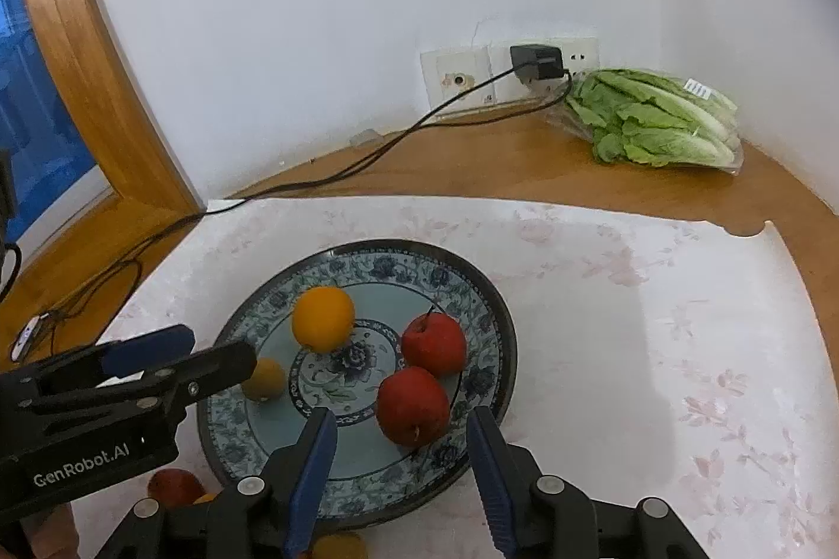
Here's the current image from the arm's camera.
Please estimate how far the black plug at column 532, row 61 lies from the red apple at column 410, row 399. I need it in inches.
My estimate is 15.5 in.

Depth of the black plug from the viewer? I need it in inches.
About 12.4 in.

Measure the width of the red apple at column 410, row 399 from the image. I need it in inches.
Close to 1.2 in.

